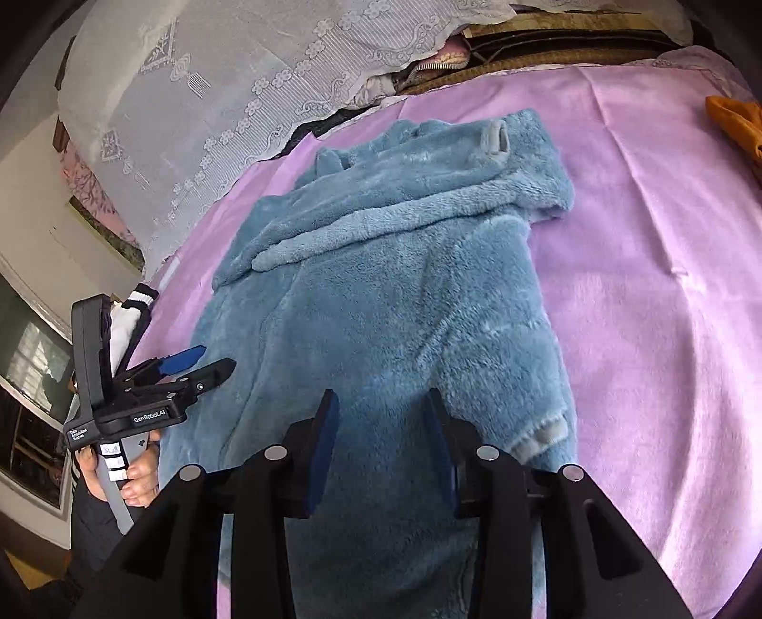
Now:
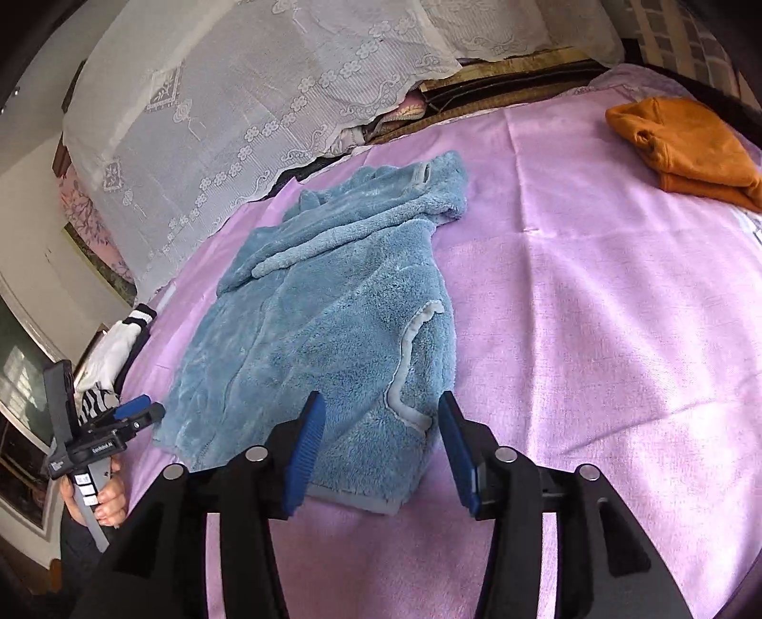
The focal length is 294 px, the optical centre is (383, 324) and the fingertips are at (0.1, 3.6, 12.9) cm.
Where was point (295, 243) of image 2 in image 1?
[308, 228]
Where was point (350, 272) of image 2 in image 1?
[394, 298]
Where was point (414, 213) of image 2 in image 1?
[498, 203]
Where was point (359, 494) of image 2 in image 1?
out of view
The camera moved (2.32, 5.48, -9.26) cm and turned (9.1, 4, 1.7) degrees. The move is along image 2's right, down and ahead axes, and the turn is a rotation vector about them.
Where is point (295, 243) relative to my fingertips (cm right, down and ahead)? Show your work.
Match in image 1: (308, 228)
Lens distortion: small
Corrected for the turn = (308, 228) rotated by (-9.1, -4, -1.7) degrees = (287, 279)
Parallax in y = 279 − 243 = 36 px
Pixels from centre = 279 − 324 = -45 px
Depth = (focal length × move down − pixels from centre × move ahead) / parallax = (294 × 5.48 − (-45) × (-9.26)) / 36 = (1611.12 − 416.7) / 36 = 1194.42 / 36 = 33.2 cm
Right of the camera ≈ -10.5 cm
Down from the camera ≈ -9.7 cm
Offset = (right, down, depth) − fingertips = (-10.5, -9.7, 33.2) − (0.1, 3.6, 12.9) = (-10.6, -13.3, 20.3) cm
Would closing now pinch that exact spot? no
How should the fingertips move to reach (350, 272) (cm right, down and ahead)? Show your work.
Match in image 1: (394, 298)
Lens distortion: small
Corrected for the turn = (394, 298) rotated by (-9.1, -4, -1.7) degrees = (373, 345)
Parallax in y = 345 − 272 = 73 px
Pixels from centre = 345 − 324 = 21 px
Depth = (focal length × move down − pixels from centre × move ahead) / parallax = (294 × 5.48 − 21 × (-9.26)) / 73 = (1611.12 − (-194.46)) / 73 = 1805.58 / 73 = 24.7 cm
Right of the camera = (x − centre x) × depth / focal length = (350 − 383) × 24.7 / 294 = -2.8 cm
Down from the camera = (y − centre y) × depth / focal length = (272 − 324) × 24.7 / 294 = -4.4 cm
Offset = (right, down, depth) − fingertips = (-2.8, -4.4, 24.7) − (0.1, 3.6, 12.9) = (-2.9, -8.0, 11.8) cm
Would closing now pinch that exact spot? no
